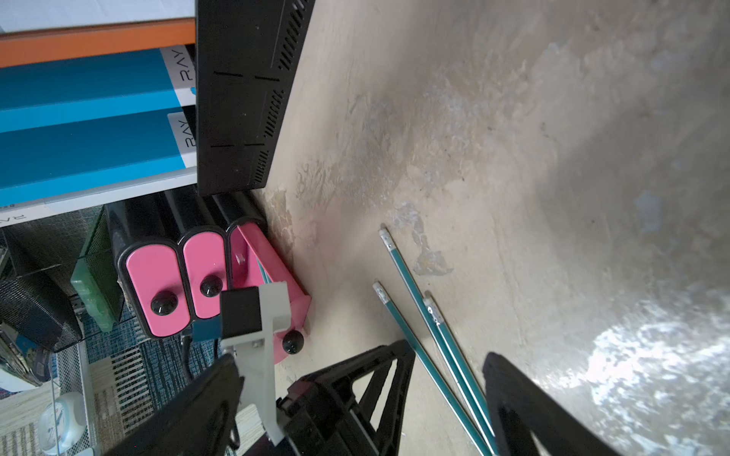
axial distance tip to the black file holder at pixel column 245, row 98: 22 cm.
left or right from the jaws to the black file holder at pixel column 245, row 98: Left.
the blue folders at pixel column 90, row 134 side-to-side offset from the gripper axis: Left: 28 cm.
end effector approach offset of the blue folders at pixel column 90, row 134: 21 cm.
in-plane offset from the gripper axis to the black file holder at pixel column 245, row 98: Left: 12 cm, up: 8 cm.
